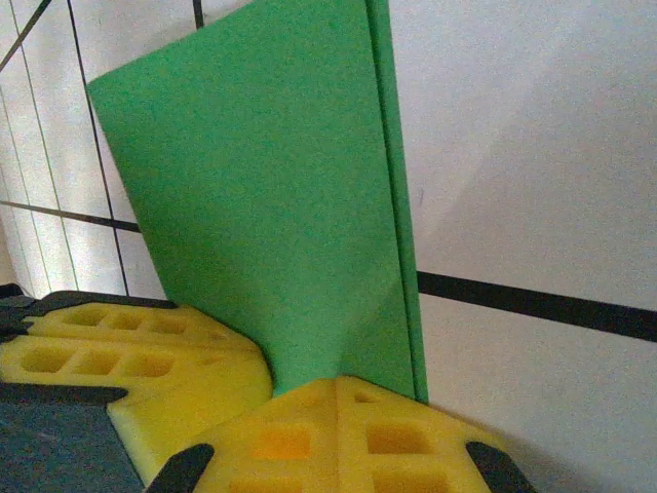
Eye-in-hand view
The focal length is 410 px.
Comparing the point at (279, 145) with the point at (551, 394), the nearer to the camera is the point at (551, 394).
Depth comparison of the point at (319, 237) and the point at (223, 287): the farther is the point at (223, 287).
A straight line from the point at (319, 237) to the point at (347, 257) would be 8 mm long.
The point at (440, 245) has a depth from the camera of 63 mm.
